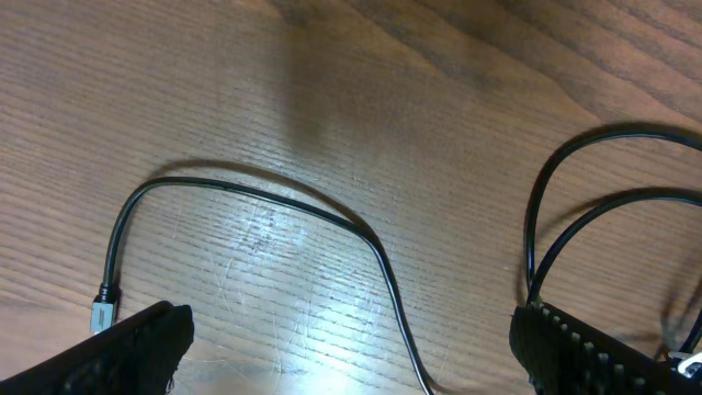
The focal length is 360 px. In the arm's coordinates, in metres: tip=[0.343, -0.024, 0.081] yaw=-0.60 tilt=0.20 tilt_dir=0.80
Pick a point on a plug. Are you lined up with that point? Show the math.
Plug: pixel (101, 316)
Spot straight below the gripper: (346, 217)
Offset right in the image ≈ -0.134 m
Offset up in the image ≈ -0.057 m
Image right, in the arm's axes = (cos(yaw), sin(yaw)) = (cos(-0.60), sin(-0.60)) = (0.825, -0.565)
Image up, in the arm's axes = (-sin(yaw), cos(yaw)) = (0.565, 0.825)
Move = offset right * image right + offset up * image up = -0.134 * (0.825, -0.565) + (-0.057) * (0.565, 0.825) = (-0.143, 0.029) m
Goal = tip + move = (0.343, -0.024) + (-0.143, 0.029) = (0.200, 0.005) m
Distance to move = sqrt((-0.143)^2 + 0.029^2) = 0.146 m
Lined up (within 0.02 m)? 0.146 >= 0.02, so no
